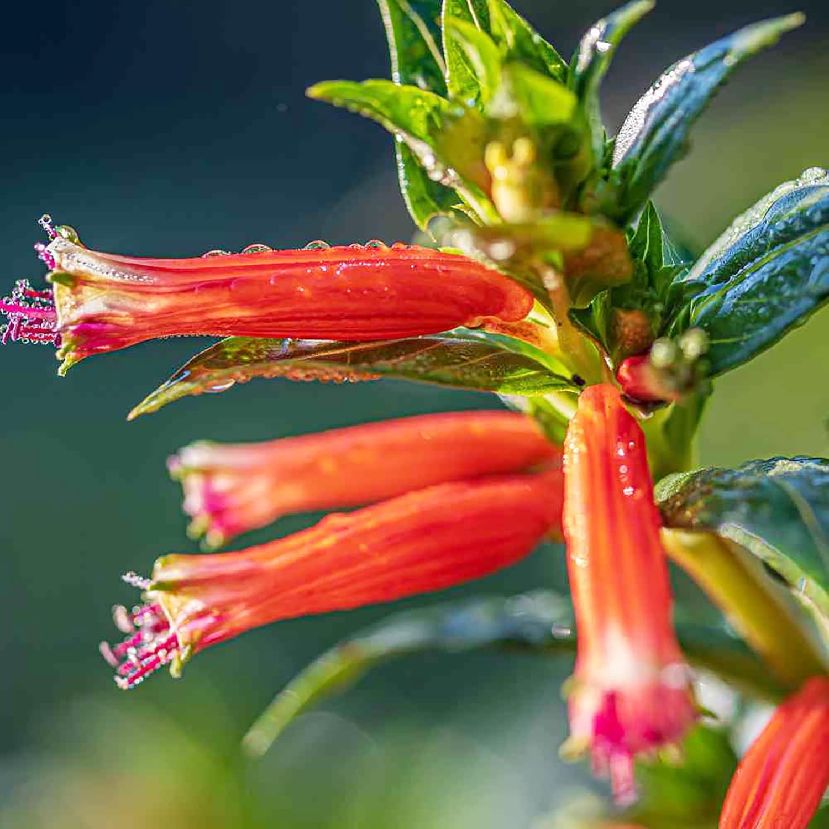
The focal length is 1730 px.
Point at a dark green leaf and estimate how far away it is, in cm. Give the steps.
Position in the image: (455, 636)
Opposite edges: (248, 732), (729, 636)
Apparent span = sqrt((729 - 248)^2 + (732 - 636)^2) = 490 px
True span: about 3.0 cm
Depth = focal length * true span / apparent span = 1730 * 3.0 / 490 = 10.6 cm
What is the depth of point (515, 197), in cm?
8.1
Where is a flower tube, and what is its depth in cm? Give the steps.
Position in the image: (333, 566)
Opposite edges: (101, 646), (559, 497)
Apparent span = sqrt((559 - 101)^2 + (646 - 497)^2) = 482 px
True span: about 2.6 cm
Depth = focal length * true span / apparent span = 1730 * 2.6 / 482 = 9.3 cm
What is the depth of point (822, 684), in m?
0.09
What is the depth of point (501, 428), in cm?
10.2
